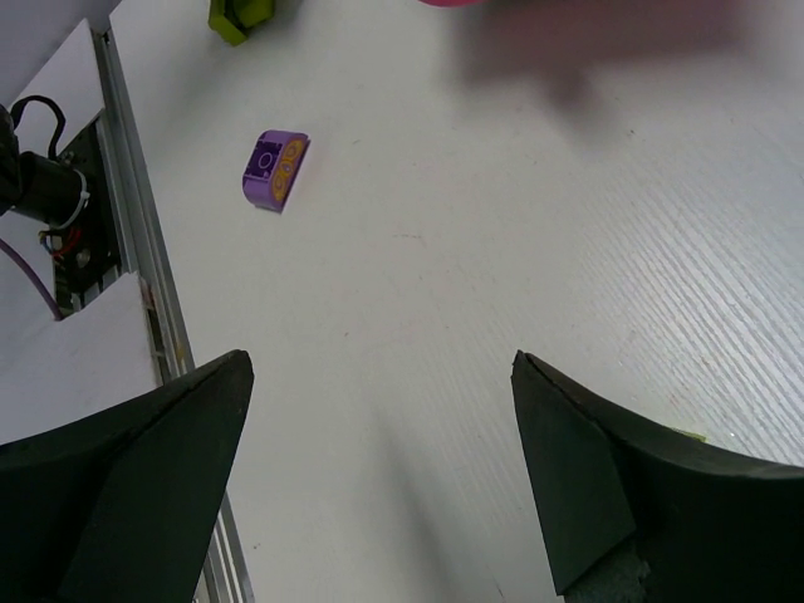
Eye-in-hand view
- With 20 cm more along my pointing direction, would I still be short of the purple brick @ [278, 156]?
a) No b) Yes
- b
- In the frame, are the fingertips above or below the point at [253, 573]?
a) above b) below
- a
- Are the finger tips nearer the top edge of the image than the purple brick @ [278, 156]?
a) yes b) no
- b
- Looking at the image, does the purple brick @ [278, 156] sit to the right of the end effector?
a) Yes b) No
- b
